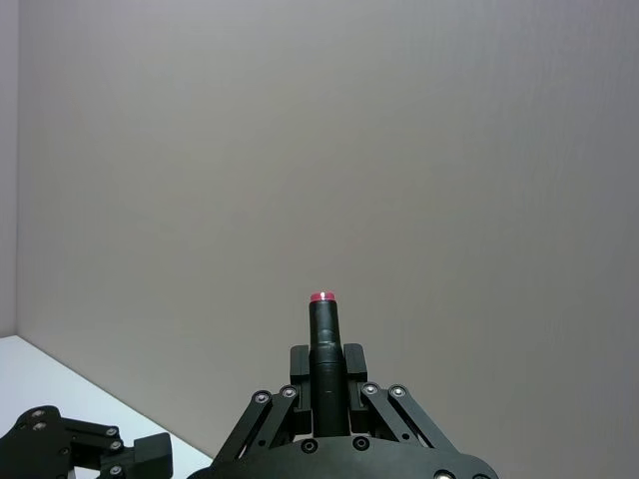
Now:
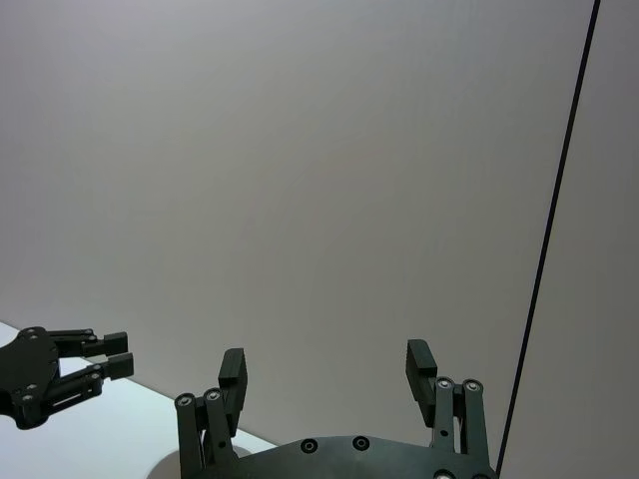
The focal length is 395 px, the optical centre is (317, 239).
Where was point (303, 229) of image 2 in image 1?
[425, 257]
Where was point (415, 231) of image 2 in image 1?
[629, 264]
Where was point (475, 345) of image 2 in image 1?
out of view
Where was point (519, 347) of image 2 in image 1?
out of view
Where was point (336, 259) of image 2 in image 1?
[481, 304]
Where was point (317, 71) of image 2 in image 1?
[452, 28]
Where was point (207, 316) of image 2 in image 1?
[281, 371]
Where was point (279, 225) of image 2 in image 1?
[387, 251]
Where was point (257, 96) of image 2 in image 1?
[358, 73]
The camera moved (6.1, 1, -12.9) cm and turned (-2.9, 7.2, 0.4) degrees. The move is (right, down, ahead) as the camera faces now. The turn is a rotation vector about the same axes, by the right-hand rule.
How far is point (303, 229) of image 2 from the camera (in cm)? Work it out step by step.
Same point in image 1: (425, 257)
Lens distortion: small
Without the rotation = (425, 257) rotated by (2.9, -7.2, -0.4) degrees = (373, 236)
Disparity in x = 373 - 303 = 70 px
Pixels from centre = 373 - 317 = 56 px
Depth = (focal length * move right - pixels from centre * move ahead) / disparity = (395 * 6.1 - 56 * (-12.9)) / 70 = (2409.5 - (-722.4)) / 70 = 3131.9 / 70 = 44.7 cm
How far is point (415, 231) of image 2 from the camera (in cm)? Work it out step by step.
Same point in image 1: (629, 264)
Lens distortion: small
Without the rotation = (629, 264) rotated by (2.9, -7.2, -0.4) degrees = (555, 241)
Disparity in x = 555 - 415 = 140 px
Pixels from centre = 555 - 317 = 238 px
Depth = (focal length * move right - pixels from centre * move ahead) / disparity = (395 * 6.1 - 238 * (-12.9)) / 140 = (2409.5 - (-3070.2)) / 140 = 5479.7 / 140 = 39.1 cm
